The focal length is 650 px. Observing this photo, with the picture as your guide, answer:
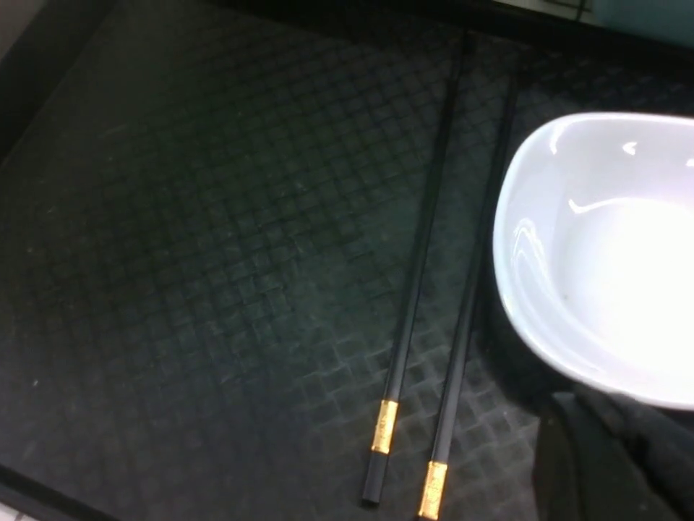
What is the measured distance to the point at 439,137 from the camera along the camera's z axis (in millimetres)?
327

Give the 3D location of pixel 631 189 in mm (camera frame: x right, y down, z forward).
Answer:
(127, -32, 295)

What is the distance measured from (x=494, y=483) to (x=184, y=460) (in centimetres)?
12.2

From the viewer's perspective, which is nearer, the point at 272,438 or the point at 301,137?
the point at 272,438

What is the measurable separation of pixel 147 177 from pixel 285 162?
0.069 metres

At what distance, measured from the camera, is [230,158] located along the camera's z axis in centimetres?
32.8

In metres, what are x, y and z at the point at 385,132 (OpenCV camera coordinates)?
(0.019, -0.064, 0.330)

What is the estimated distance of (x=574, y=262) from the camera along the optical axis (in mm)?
284

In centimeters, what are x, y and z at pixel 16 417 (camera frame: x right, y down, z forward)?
(-13.8, 6.5, 27.3)

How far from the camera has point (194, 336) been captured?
286 mm

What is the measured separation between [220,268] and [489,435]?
0.138 m

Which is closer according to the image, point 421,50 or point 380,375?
point 380,375

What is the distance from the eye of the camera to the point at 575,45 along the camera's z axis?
343 mm

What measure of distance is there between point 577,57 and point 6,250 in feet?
0.983

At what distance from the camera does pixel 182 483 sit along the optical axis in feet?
0.845

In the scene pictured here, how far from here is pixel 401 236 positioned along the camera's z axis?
30.2 centimetres

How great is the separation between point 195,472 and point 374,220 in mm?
135

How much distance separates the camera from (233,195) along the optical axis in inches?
12.52

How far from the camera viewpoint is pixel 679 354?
261 mm

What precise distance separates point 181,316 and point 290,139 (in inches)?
4.14

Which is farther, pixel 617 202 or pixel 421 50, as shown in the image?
pixel 421 50
